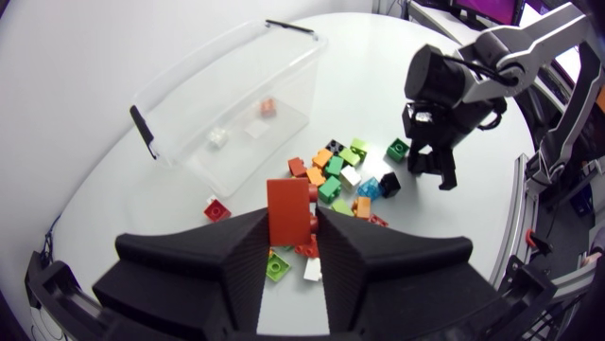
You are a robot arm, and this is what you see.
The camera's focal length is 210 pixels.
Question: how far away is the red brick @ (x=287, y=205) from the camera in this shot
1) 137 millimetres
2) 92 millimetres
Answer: 2

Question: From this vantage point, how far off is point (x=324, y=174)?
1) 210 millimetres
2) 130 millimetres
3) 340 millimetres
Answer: 3

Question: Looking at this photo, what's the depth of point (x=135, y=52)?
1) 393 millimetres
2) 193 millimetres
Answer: 1

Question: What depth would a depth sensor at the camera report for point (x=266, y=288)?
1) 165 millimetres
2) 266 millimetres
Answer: 2

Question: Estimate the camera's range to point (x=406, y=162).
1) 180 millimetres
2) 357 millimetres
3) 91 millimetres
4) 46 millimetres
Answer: 2

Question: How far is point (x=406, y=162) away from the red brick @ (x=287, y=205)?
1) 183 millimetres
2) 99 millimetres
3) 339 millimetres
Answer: 3

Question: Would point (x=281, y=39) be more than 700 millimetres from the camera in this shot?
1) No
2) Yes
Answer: 1

